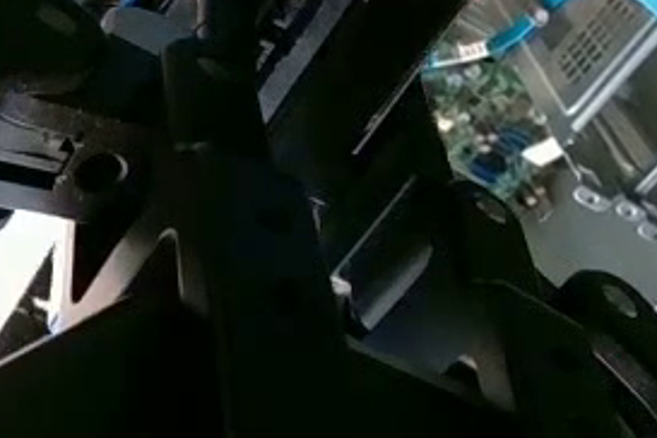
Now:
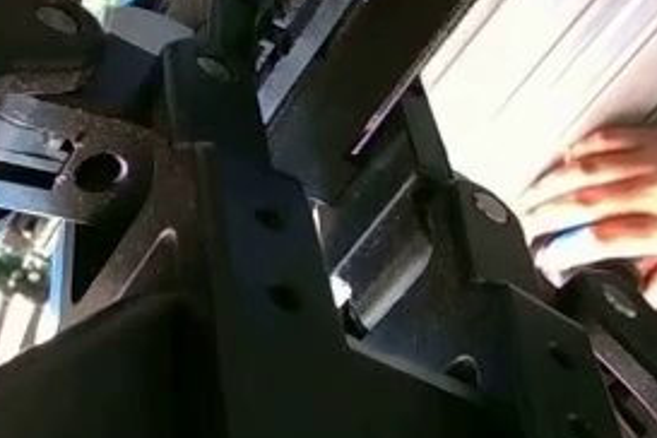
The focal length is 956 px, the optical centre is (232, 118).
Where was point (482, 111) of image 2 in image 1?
out of view
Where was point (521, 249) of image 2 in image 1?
on the gripper
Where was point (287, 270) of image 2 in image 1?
on the gripper
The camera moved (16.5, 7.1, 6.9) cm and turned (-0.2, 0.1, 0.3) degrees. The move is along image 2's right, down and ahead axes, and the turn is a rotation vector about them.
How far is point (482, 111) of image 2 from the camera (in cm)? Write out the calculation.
Match in image 1: out of view, so can't triangulate
Depth by eye: about 51.7 cm
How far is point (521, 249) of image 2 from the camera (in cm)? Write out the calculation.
Match in image 1: it moves with the camera, so can't triangulate
Depth by eye: about 12.1 cm
